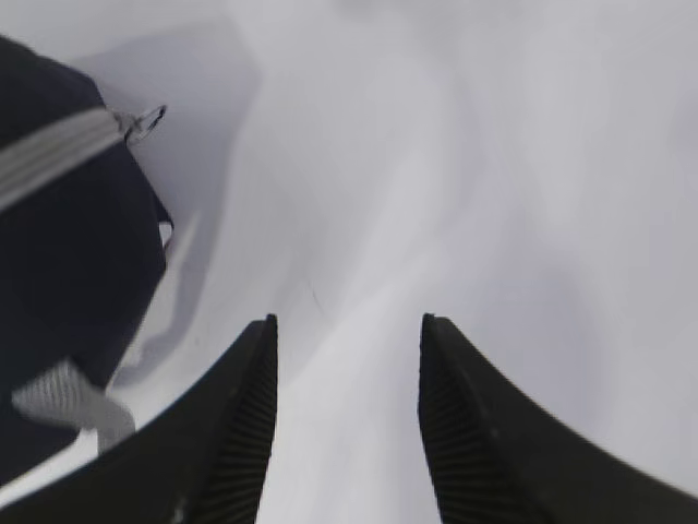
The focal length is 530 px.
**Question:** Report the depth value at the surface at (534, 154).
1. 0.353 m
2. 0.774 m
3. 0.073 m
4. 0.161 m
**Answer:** 1

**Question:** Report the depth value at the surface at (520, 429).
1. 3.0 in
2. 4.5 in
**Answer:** 1

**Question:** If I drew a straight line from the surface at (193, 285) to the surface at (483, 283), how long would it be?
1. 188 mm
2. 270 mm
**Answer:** 1

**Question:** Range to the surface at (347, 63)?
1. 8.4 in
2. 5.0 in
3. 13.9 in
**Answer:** 3

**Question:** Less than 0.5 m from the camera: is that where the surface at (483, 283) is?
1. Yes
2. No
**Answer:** 1

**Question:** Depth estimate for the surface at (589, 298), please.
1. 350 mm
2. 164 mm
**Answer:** 1

